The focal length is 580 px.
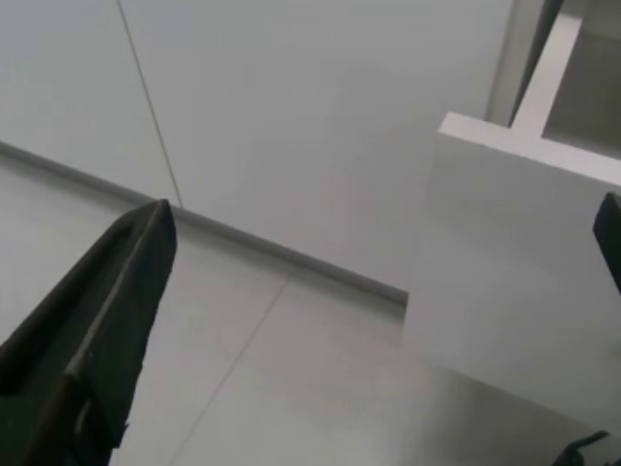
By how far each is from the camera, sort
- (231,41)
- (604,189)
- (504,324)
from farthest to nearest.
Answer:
(231,41)
(504,324)
(604,189)

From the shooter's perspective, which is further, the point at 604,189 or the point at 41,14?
the point at 41,14

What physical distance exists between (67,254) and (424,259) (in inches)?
29.67

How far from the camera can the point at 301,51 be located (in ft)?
1.793

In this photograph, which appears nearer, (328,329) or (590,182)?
(590,182)

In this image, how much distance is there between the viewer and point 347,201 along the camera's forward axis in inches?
26.72

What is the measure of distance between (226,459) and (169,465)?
71mm

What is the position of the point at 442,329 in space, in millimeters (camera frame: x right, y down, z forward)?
(89, 66, 383)

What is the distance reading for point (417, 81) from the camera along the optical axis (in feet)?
1.676

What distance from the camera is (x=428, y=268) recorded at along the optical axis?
342 mm

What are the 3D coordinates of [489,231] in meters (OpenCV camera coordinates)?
(0.094, -0.001, 0.296)

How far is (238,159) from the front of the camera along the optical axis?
28.00 inches

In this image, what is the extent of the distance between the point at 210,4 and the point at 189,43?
0.201ft

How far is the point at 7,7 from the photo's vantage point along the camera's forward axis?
695 millimetres

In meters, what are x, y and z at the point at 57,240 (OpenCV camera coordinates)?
(-0.412, 0.012, 0.954)

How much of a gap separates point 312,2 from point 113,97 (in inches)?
13.41

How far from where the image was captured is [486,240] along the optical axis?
0.994 ft

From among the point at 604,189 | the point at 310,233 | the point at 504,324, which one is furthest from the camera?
the point at 310,233

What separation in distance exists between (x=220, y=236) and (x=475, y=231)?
0.692 metres

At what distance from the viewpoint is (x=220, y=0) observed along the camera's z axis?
0.544 metres

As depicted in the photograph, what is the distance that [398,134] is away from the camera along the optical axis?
56.7 centimetres

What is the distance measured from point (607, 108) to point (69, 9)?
0.575 metres
